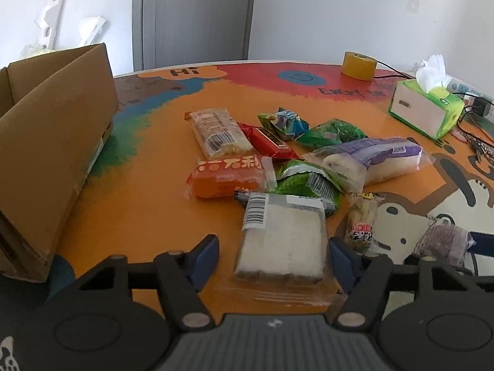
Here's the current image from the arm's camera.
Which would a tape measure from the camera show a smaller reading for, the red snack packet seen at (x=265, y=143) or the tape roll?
the red snack packet
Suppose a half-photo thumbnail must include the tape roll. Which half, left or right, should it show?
right
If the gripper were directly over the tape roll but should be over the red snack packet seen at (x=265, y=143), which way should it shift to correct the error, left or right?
left
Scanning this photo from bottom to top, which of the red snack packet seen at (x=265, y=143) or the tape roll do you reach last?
the tape roll
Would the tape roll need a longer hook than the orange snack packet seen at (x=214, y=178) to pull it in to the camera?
yes
